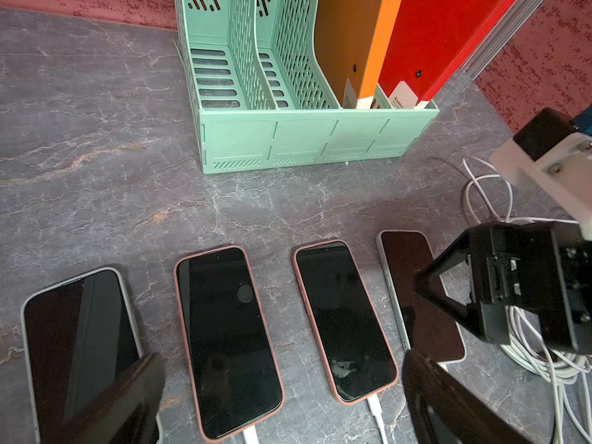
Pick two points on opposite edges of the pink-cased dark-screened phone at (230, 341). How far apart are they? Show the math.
Actual span ≈ 7.3 cm
Edge pixels: (186, 353), (267, 332)
Span in the image = √((267 - 186)² + (353 - 332)²) = 84 px
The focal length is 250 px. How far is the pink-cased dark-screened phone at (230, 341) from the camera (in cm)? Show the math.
Depth = focal length × actual span / span in the image = 250 × 7.3 / 84 = 21.7 cm
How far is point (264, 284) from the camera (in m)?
0.272
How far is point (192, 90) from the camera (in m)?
0.299
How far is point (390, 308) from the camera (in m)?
0.296
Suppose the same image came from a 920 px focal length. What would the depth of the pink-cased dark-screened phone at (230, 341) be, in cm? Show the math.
Depth = focal length × actual span / span in the image = 920 × 7.3 / 84 = 80.0 cm
